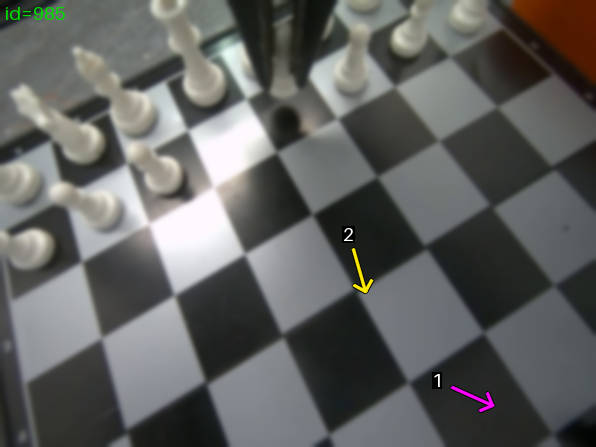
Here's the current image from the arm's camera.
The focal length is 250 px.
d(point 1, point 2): 51 mm
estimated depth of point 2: 97 mm
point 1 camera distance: 88 mm
